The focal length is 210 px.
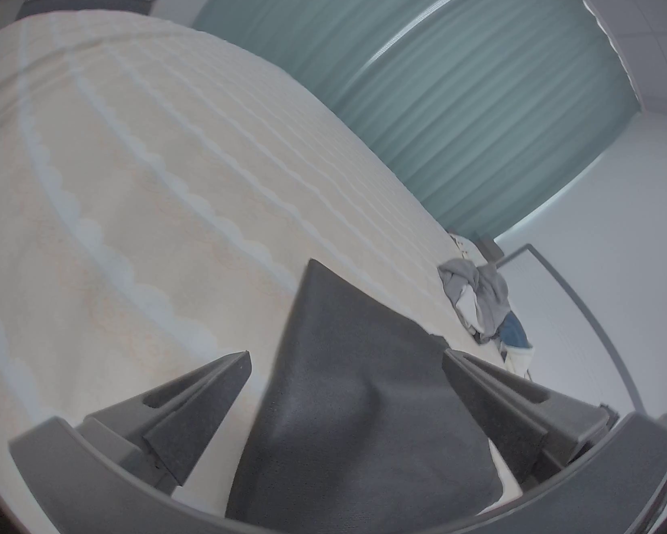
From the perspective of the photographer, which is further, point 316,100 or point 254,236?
point 316,100

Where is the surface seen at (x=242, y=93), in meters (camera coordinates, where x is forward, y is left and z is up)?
(0.311, 0.182, 0.333)

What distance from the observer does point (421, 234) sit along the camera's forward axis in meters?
0.635

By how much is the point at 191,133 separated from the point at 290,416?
26.2cm

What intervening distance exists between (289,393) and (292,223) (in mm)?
155

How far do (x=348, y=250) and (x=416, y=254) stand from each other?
257 mm

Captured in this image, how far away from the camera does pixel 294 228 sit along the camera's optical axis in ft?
0.674

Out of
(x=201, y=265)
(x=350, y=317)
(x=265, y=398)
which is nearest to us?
(x=265, y=398)

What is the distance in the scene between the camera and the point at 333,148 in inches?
19.69

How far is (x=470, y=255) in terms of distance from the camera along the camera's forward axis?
1.084 m

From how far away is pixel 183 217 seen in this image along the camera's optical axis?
127mm

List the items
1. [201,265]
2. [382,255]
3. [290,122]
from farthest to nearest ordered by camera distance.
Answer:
1. [290,122]
2. [382,255]
3. [201,265]

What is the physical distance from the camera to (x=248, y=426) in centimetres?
8.9

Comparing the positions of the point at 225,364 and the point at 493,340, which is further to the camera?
the point at 493,340

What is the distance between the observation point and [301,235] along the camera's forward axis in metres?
0.208

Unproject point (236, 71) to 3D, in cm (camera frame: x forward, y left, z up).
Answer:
(36.9, 25.0, 48.0)

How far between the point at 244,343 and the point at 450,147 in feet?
5.475

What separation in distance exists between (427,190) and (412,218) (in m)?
0.967

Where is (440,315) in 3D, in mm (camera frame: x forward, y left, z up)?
(350, -193, -90)

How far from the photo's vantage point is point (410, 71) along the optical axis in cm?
98.6

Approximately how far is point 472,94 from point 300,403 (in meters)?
1.763

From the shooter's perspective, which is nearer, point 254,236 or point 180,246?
point 180,246

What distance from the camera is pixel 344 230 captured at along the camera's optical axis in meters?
0.277
